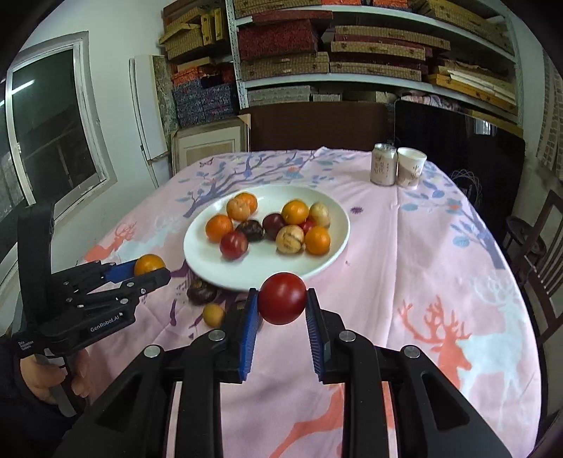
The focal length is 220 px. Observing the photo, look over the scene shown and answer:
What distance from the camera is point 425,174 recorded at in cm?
48.2

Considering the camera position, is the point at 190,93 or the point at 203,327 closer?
the point at 203,327

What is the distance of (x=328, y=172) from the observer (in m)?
0.54

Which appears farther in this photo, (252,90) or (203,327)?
(252,90)

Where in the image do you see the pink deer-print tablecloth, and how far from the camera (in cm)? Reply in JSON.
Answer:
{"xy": [440, 268], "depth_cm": 24.9}

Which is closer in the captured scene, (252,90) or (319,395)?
(319,395)

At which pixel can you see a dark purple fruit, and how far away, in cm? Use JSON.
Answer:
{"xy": [201, 293], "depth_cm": 25.4}

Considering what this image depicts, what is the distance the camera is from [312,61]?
895mm

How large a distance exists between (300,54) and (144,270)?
1.29m

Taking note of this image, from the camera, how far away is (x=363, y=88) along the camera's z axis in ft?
3.34

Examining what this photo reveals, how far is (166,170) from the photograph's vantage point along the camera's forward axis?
1.46 meters

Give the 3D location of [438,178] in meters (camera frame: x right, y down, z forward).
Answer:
(0.420, -0.166, 0.460)

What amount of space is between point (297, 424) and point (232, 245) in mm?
231

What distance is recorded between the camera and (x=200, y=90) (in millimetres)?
1216

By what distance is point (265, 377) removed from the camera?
18.2cm

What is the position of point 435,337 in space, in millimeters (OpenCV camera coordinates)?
(172, 109, 182)

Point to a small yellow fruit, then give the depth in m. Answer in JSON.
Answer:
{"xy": [213, 314], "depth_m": 0.225}

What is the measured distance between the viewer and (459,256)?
10.05 inches

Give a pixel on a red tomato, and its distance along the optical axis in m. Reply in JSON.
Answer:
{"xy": [282, 298], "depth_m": 0.108}

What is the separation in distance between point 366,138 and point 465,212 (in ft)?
3.02

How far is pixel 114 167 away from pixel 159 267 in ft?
4.45
